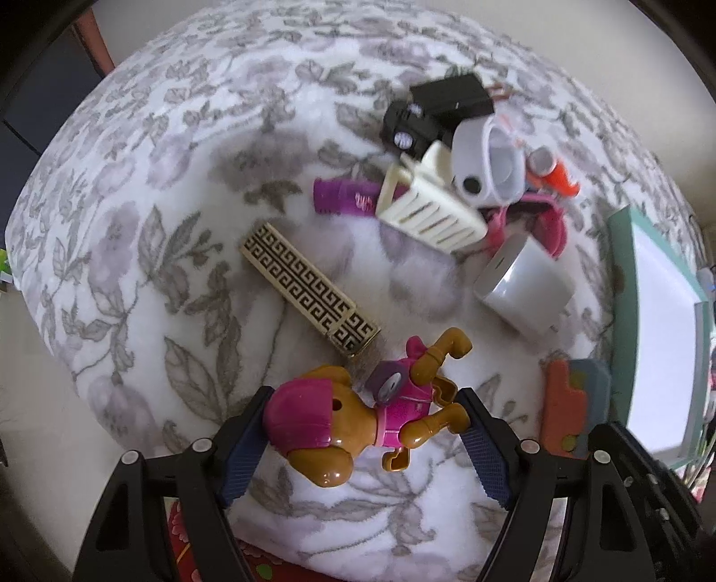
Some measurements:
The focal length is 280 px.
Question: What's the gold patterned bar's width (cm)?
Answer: ~2.0 cm

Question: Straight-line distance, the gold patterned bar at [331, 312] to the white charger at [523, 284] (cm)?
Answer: ~9.2 cm

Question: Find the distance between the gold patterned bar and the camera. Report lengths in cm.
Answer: ~12.3 cm

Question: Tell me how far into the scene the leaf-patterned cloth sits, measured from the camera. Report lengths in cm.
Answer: ~15.2 cm

